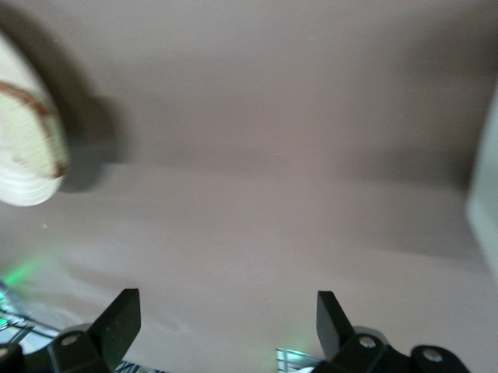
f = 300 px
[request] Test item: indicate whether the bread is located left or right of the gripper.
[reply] Left for the bread.
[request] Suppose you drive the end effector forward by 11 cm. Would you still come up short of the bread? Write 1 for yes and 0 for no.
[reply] 1
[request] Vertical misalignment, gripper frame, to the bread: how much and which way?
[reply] Estimate: 10.4 cm up.
